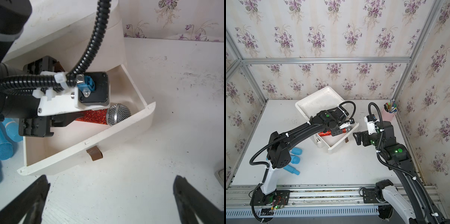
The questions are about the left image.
Distance from the claw tips to the pulled-out drawer at <83, 147> is estimated at 0.13 metres.
